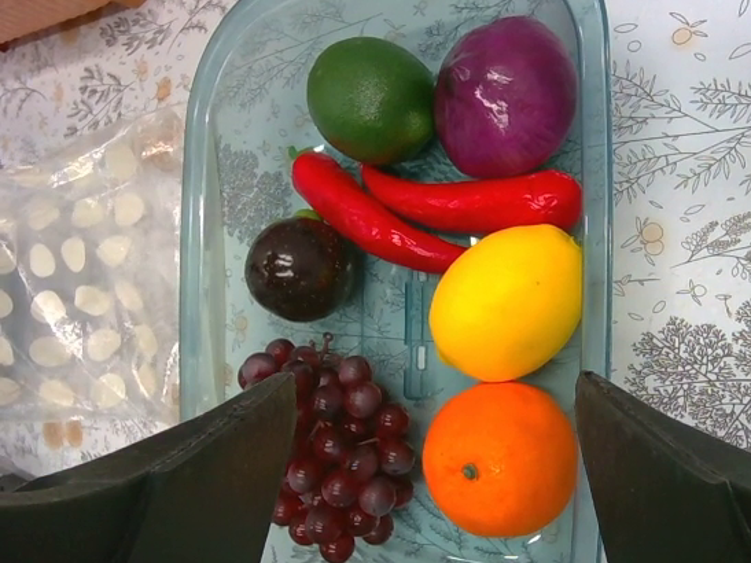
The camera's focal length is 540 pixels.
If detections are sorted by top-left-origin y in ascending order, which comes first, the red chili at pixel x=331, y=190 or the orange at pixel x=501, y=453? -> the red chili
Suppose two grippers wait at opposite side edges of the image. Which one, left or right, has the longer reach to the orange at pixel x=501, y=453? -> left
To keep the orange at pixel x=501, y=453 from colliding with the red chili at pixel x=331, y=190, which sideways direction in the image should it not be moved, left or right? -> left
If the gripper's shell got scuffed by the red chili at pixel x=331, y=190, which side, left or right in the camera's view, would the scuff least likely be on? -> right
